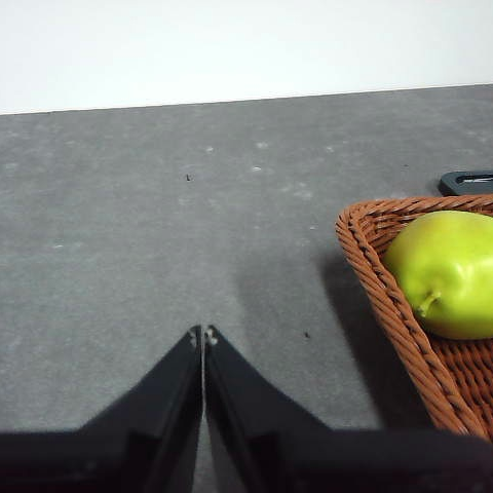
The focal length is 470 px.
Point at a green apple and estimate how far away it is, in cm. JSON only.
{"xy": [458, 273], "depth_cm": 22.9}
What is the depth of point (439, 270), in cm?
23.4
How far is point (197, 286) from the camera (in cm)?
34.8
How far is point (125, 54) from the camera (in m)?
0.684
